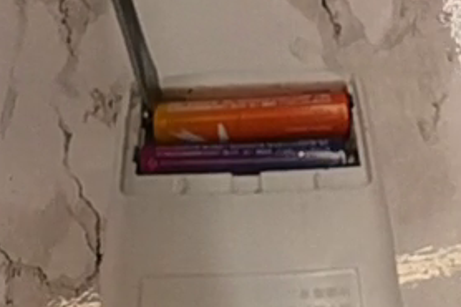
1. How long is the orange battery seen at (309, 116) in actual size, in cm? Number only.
4.2
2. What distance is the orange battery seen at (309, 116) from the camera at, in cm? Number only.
11.8
